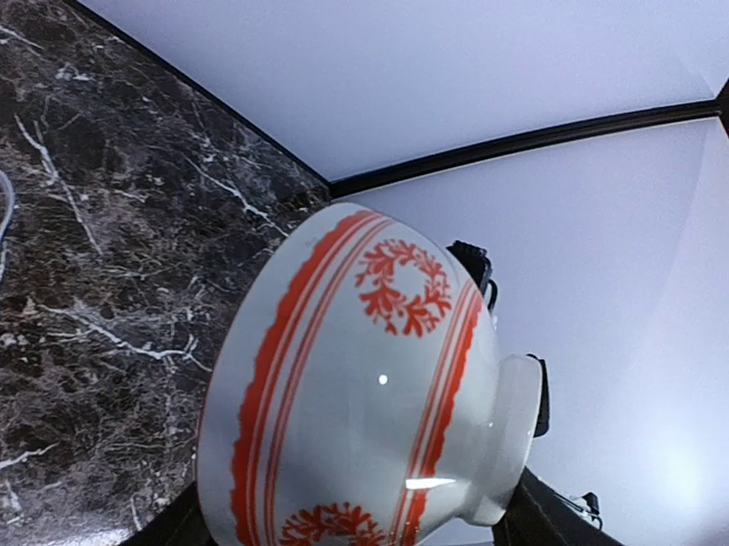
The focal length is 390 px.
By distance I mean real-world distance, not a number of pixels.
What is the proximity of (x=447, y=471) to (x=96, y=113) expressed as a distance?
45.7 centimetres

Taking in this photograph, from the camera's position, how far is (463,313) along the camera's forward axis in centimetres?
7.7

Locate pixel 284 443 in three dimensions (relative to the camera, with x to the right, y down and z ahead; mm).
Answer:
(-12, 29, 63)

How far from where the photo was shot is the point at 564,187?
0.715 meters

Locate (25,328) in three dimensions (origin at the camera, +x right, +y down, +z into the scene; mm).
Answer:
(-278, 45, 246)

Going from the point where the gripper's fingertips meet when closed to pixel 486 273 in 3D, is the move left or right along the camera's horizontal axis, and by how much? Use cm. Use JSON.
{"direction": "right", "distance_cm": 8.7}

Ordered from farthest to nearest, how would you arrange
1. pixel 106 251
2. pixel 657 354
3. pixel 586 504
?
pixel 657 354
pixel 586 504
pixel 106 251

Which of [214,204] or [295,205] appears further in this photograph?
[295,205]

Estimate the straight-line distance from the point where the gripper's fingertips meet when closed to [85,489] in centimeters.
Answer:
32.8

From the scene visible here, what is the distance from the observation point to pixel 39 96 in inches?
10.63

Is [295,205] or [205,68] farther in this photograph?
[295,205]

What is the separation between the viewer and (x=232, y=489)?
0.063m

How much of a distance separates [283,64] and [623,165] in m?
0.689

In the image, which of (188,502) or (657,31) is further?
(657,31)

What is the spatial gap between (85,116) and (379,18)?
0.385 meters

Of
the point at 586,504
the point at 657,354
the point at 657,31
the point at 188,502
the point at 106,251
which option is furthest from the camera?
the point at 657,354

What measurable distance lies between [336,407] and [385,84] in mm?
621

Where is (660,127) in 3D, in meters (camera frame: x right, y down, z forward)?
(0.668, -0.322, 0.632)

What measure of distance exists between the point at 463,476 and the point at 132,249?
1.322ft

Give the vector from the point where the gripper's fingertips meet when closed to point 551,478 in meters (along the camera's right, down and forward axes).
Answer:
(0.375, 0.336, 0.521)

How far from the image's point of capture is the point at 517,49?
1.655 ft

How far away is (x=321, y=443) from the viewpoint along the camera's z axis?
6.3 centimetres

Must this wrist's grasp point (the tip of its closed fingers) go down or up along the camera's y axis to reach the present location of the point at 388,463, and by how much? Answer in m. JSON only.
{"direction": "up", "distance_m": 0.020}

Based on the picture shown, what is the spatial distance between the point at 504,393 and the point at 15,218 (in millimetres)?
378

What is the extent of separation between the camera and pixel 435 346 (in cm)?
7.1

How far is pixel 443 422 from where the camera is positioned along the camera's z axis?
68mm

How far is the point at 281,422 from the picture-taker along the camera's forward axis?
64mm
